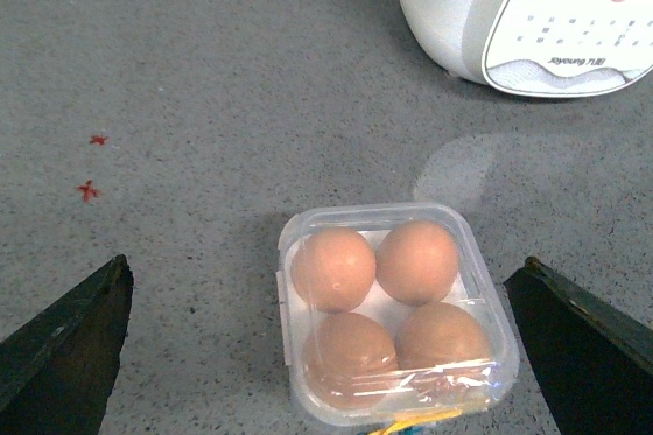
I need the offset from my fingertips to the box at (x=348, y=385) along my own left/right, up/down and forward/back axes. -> 2.0 centimetres right / 10.1 centimetres down / 4.5 centimetres forward
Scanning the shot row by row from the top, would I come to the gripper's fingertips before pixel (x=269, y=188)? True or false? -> false
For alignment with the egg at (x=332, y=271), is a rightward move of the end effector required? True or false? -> true
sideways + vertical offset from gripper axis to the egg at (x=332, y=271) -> 1.7 centimetres right / 7.9 centimetres down
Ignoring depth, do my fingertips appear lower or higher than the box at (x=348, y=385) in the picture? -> higher
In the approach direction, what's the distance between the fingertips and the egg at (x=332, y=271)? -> 9.0 centimetres
